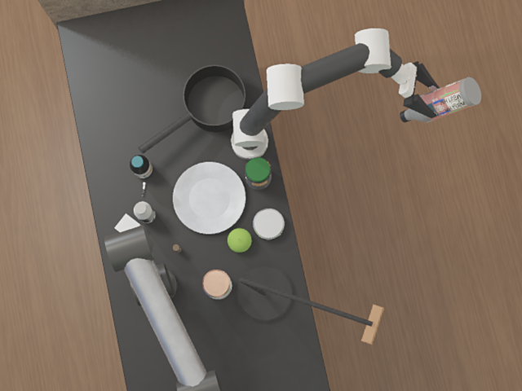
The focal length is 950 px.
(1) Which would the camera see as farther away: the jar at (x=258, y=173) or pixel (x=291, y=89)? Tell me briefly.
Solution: Probably the jar at (x=258, y=173).
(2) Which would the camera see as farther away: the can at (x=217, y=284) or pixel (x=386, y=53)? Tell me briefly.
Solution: Probably the can at (x=217, y=284).
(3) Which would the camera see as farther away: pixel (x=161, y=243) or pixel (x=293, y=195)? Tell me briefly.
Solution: Probably pixel (x=293, y=195).
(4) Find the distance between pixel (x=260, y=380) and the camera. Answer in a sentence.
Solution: It's 2.55 metres away.
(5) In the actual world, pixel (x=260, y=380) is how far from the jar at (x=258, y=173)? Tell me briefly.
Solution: About 0.56 metres.
